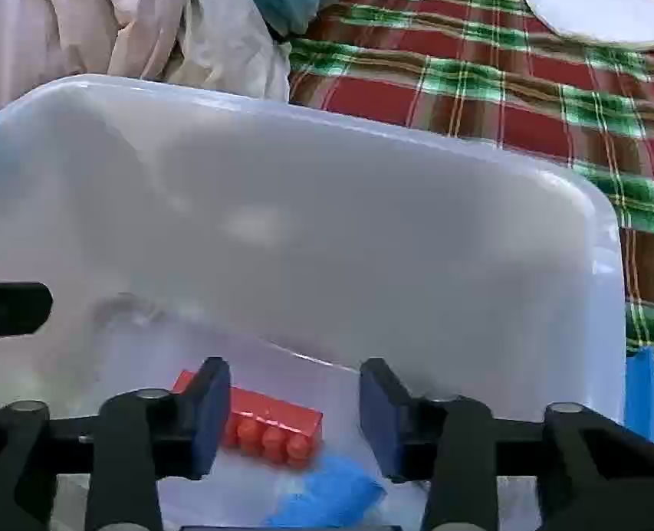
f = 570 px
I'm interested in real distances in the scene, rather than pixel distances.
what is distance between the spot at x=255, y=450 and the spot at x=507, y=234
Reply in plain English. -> Roughly 152 mm.
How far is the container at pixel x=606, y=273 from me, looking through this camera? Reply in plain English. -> Its depth is about 167 mm.
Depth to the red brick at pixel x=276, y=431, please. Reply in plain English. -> Roughly 253 mm.
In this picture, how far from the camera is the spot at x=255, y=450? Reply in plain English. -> Looks like 264 mm.
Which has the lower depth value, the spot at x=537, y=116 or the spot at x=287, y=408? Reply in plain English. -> the spot at x=287, y=408
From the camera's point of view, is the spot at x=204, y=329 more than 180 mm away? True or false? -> true
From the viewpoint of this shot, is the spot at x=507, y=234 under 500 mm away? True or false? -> true
